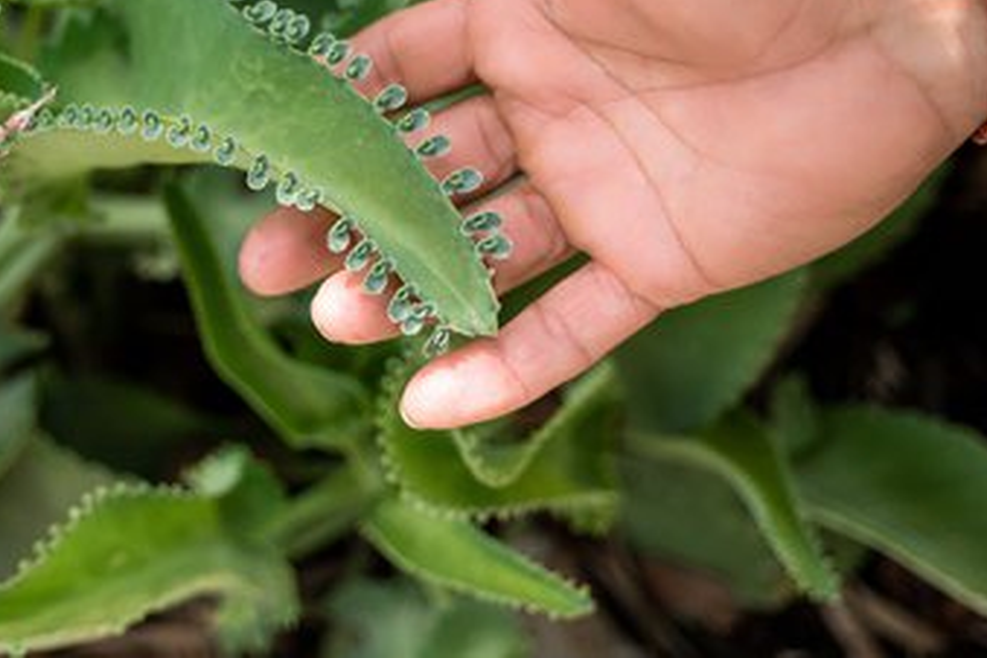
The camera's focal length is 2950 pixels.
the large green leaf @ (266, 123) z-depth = 585 mm
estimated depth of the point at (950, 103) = 630 mm
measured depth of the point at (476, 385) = 629 mm
